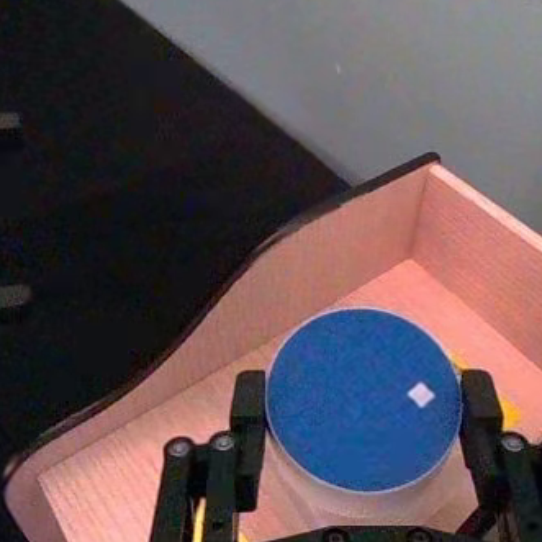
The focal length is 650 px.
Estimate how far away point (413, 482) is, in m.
0.144
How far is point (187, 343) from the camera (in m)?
0.224
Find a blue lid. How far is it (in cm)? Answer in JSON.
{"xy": [361, 395], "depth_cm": 15.4}
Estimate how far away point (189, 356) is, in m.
0.228
